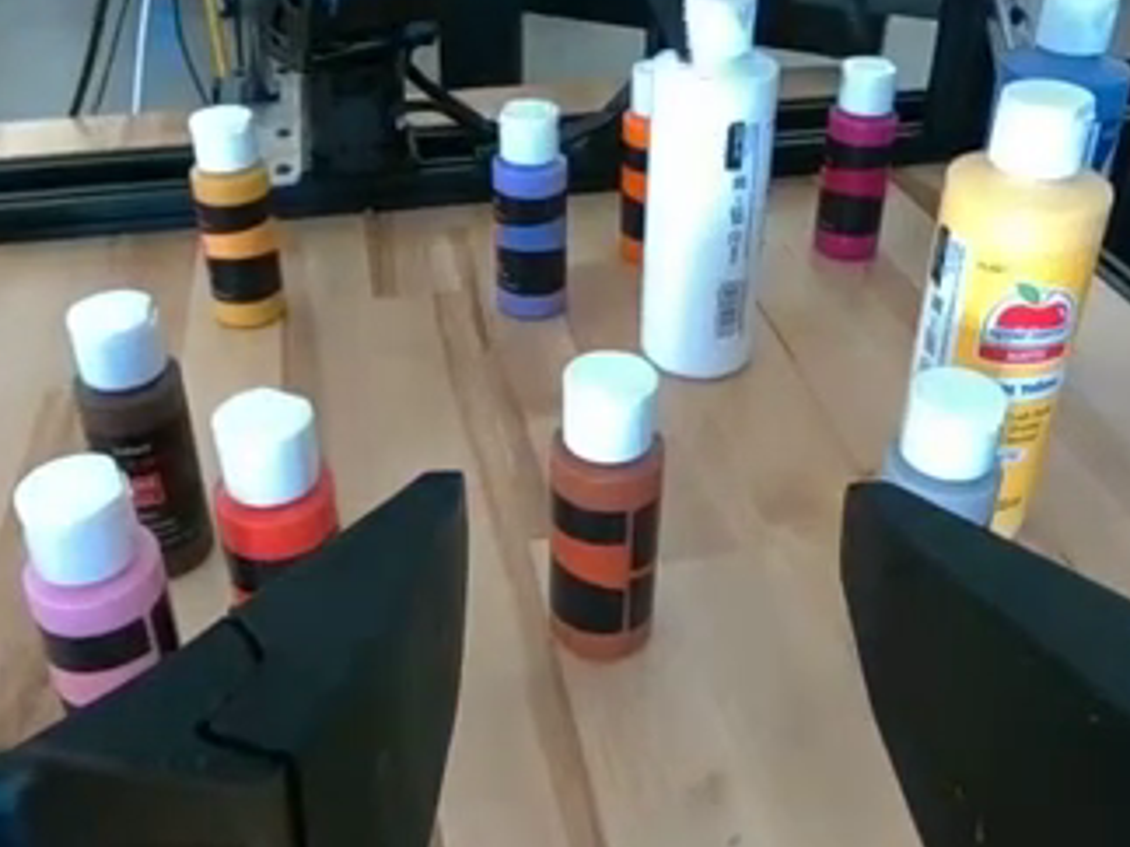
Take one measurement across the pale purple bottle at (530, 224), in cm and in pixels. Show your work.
True size ≈ 10.2 cm
Edge pixels: (530, 99), (530, 316)
Size in the image = 316 - 99 = 217 px
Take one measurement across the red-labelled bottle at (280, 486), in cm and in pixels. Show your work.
True size ≈ 3.1 cm
Edge pixels: (214, 503), (326, 475)
Size in the image = √((326 - 214)² + (503 - 475)²) = 115 px
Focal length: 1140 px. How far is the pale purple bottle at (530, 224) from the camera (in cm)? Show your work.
Distance from the camera = focal length × true size / size in the image = 1140 × 10.2 / 217 = 53.6 cm
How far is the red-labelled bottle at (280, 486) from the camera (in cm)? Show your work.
Distance from the camera = focal length × true size / size in the image = 1140 × 3.1 / 115 = 30.7 cm
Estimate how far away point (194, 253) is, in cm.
59.0
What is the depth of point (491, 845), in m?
0.30
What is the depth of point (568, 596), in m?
0.35
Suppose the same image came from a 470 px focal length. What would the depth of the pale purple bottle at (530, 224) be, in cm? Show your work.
Distance from the camera = focal length × true size / size in the image = 470 × 10.2 / 217 = 22.1 cm
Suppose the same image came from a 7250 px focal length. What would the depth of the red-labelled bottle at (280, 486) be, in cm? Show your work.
Distance from the camera = focal length × true size / size in the image = 7250 × 3.1 / 115 = 195.4 cm
